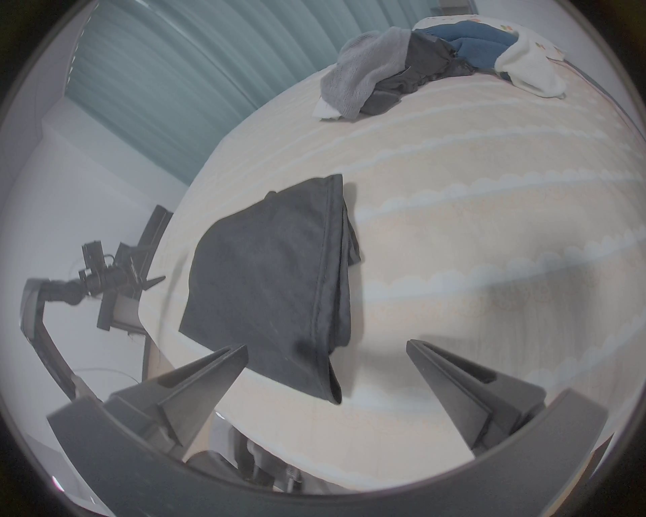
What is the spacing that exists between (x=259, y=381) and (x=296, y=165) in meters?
0.300

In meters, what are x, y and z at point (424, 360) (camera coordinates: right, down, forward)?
(0.048, 0.048, 0.069)

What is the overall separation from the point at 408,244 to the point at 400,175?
7.9 cm

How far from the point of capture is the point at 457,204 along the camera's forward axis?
0.119 metres

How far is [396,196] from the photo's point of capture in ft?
0.498

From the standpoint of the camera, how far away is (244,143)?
0.562 meters

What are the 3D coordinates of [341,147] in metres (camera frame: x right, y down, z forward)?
(0.026, -0.159, 0.225)

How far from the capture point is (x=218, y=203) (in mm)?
402

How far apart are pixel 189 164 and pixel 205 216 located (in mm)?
2107

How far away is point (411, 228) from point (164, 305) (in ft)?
1.951

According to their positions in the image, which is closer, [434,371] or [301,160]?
[434,371]

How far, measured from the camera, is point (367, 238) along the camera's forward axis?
5.94 inches

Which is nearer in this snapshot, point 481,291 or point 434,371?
point 434,371

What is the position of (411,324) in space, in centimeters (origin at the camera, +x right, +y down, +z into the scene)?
(6.0, 4.5, 10.7)

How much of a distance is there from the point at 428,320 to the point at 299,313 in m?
0.092

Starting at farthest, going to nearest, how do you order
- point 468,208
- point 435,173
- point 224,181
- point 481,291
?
point 224,181 > point 435,173 > point 468,208 > point 481,291

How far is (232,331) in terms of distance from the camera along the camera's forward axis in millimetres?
180

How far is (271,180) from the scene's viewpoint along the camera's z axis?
0.947 ft

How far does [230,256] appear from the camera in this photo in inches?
8.23

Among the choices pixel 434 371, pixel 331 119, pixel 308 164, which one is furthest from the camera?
pixel 331 119

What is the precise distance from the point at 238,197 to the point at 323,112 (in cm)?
24.0

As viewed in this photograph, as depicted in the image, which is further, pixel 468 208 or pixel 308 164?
pixel 308 164

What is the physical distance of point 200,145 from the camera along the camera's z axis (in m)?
1.455
